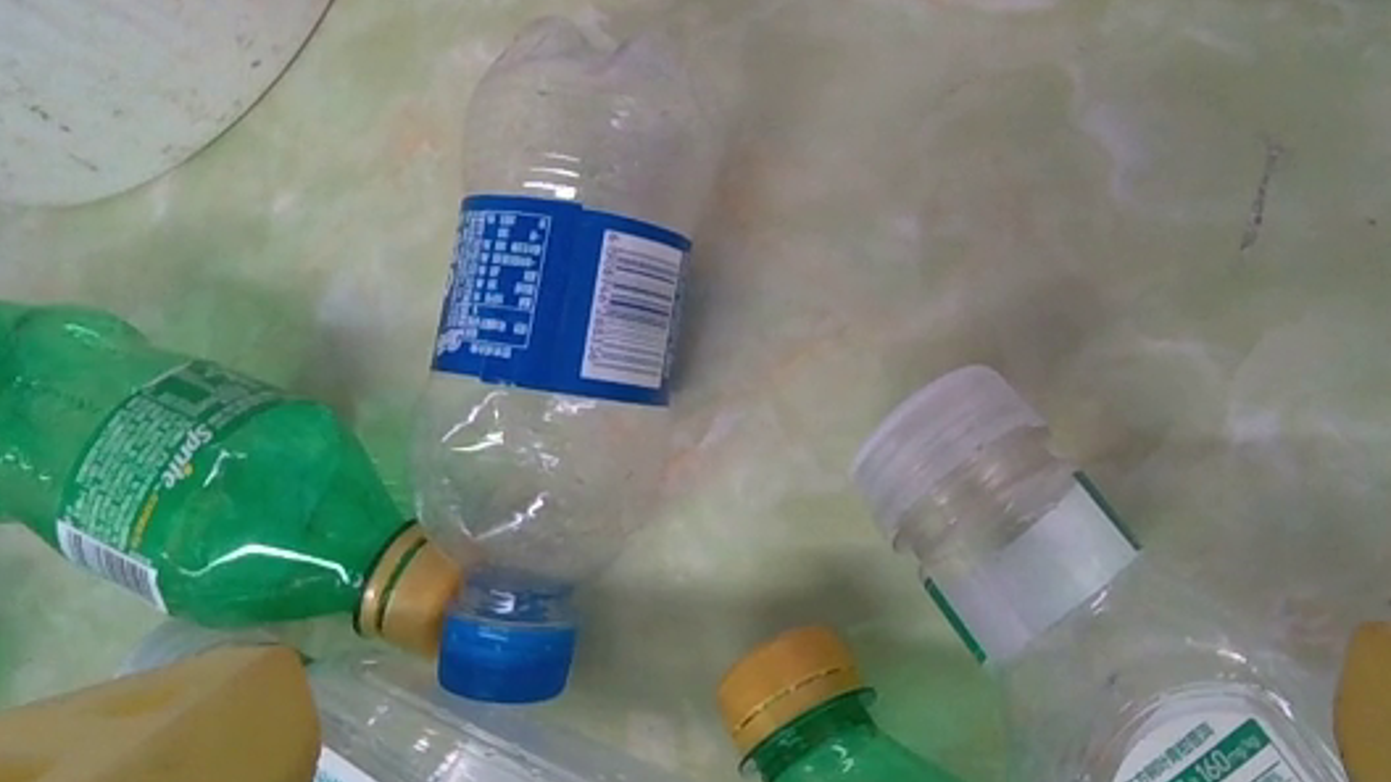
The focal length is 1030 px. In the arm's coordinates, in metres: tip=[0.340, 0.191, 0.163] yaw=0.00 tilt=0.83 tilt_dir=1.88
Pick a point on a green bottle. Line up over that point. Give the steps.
Green bottle: at (212, 493)
Going straight down, the gripper lands at: (1004, 668)
Offset right in the picture: about -0.183 m
Offset up in the picture: about 0.042 m
Picture right, in the arm's axes = (cos(yaw), sin(yaw)) = (cos(0.00), sin(0.00)) = (1.000, 0.000)
Picture up, in the arm's axes = (-sin(yaw), cos(yaw)) = (0.000, 1.000)
Move = offset right * picture right + offset up * picture up = -0.183 * (1.000, 0.000) + 0.042 * (0.000, 1.000) = (-0.183, 0.042) m
Goal = tip + move = (0.340, 0.191) + (-0.183, 0.042) = (0.157, 0.233) m
Distance to move = sqrt((-0.183)^2 + 0.042^2) = 0.188 m
Lined up to begin with (within 0.02 m)? 0.188 >= 0.02, so no
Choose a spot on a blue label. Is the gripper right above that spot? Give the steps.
Blue label: at (565, 298)
Going straight down, the gripper lands at: (1004, 668)
Offset right in the picture: about -0.086 m
Offset up in the picture: about 0.078 m
Picture right, in the arm's axes = (cos(yaw), sin(yaw)) = (cos(0.00), sin(0.00)) = (1.000, 0.000)
Picture up, in the arm's axes = (-sin(yaw), cos(yaw)) = (0.000, 1.000)
Move = offset right * picture right + offset up * picture up = -0.086 * (1.000, 0.000) + 0.078 * (0.000, 1.000) = (-0.086, 0.078) m
Goal = tip + move = (0.340, 0.191) + (-0.086, 0.078) = (0.254, 0.269) m
Distance to move = sqrt((-0.086)^2 + 0.078^2) = 0.116 m
Lined up (within 0.02 m)? 0.116 >= 0.02, so no
